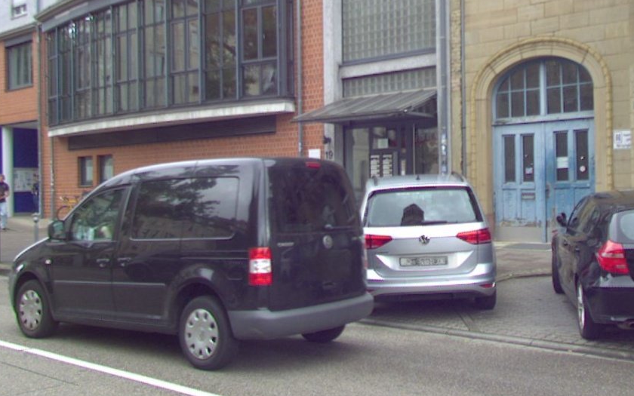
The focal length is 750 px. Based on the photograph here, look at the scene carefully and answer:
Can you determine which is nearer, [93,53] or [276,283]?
[276,283]

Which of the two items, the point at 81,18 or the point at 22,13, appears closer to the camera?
the point at 81,18

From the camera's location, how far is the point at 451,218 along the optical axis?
874 cm

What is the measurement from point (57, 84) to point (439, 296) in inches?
832

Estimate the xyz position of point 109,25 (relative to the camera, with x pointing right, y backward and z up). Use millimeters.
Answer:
(-7000, -25679, 5688)

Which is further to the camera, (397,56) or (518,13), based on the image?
(397,56)

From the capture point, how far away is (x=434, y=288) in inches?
329

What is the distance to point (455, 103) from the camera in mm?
15933

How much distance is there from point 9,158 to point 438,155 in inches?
839

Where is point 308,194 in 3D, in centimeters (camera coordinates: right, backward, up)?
(-6, -590, 2)

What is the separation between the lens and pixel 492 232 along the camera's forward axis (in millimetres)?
8610

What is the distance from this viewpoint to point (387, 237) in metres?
6.49

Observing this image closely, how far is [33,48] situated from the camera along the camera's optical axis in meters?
28.8

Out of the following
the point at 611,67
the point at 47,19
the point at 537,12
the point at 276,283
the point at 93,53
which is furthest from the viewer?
the point at 47,19

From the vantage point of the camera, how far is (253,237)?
6061mm

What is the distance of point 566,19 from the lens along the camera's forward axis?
1415 cm

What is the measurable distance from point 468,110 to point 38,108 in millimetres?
18433

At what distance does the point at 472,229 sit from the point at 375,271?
252 cm

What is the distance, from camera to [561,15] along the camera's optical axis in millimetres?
14197

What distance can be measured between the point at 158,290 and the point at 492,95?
1059cm

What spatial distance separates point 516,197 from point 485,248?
285 inches

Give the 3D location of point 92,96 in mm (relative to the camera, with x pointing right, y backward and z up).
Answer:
(-7093, -24231, 3136)

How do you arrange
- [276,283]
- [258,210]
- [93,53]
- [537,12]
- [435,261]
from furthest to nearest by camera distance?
[93,53] → [537,12] → [435,261] → [258,210] → [276,283]
